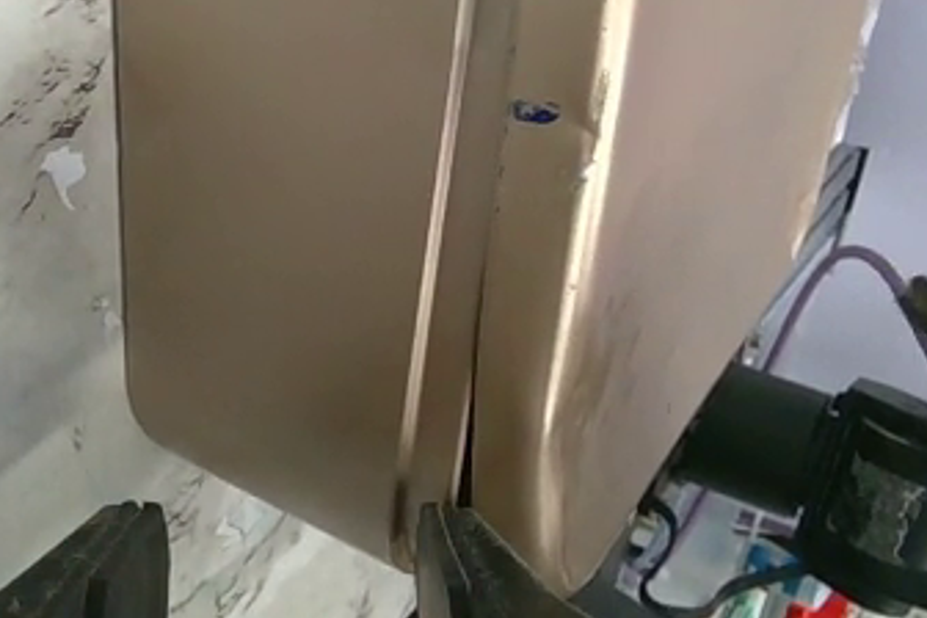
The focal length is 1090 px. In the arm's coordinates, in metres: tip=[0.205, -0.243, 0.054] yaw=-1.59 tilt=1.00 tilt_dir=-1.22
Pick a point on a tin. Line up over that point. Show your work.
Tin: pixel (302, 133)
Going straight down, the gripper lands at: (68, 432)
Offset right in the picture ≈ 0.015 m
Offset up in the picture ≈ 0.050 m
Picture right, in the arm's axes = (cos(yaw), sin(yaw)) = (cos(-1.59), sin(-1.59)) = (-0.019, -1.000)
Picture up, in the arm's axes = (-sin(yaw), cos(yaw)) = (1.000, -0.019)
Move = offset right * picture right + offset up * picture up = 0.015 * (-0.019, -1.000) + 0.050 * (1.000, -0.019) = (0.050, -0.016) m
New position = tip + move = (0.205, -0.243) + (0.050, -0.016) = (0.255, -0.259) m
Length of the move = sqrt(0.050^2 + (-0.016)^2) = 0.052 m
Lined up to begin with (within 0.02 m)? 0.052 >= 0.02, so no
